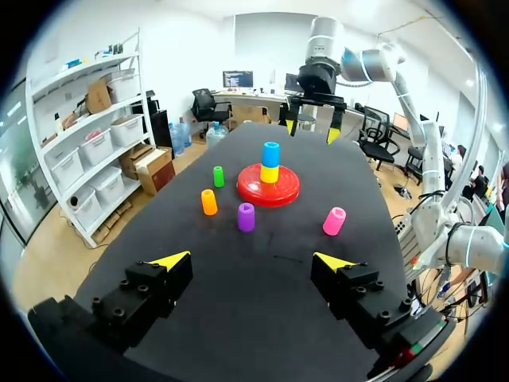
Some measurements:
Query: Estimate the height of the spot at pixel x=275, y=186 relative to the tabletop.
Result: Its height is 2.5 cm.
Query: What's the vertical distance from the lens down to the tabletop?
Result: It's 27.9 cm up.
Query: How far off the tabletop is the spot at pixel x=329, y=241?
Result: It's 0.0 cm up.
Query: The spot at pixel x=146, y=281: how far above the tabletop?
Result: Its height is 20.7 cm.
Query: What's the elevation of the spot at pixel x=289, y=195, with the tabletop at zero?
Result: Its height is 2.0 cm.
